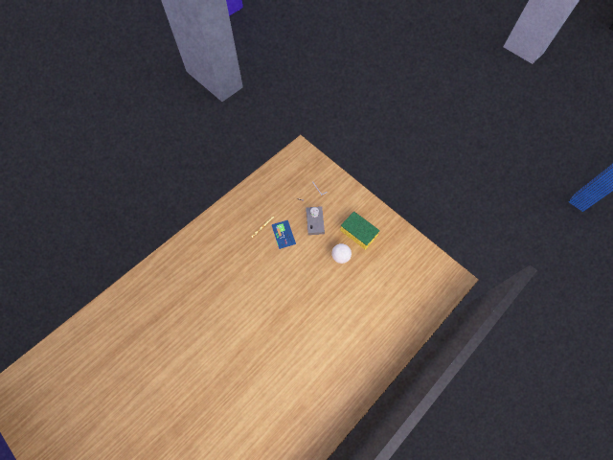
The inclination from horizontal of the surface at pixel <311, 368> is 0°.
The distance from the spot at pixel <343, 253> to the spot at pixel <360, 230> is 99 millimeters.
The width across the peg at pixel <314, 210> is 25 millimeters.
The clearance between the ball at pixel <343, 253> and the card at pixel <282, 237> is 115 millimeters.
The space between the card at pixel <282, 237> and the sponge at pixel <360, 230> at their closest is 141 millimeters.
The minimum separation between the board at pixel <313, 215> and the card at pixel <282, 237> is 43 millimeters.
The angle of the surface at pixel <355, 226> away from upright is 90°.
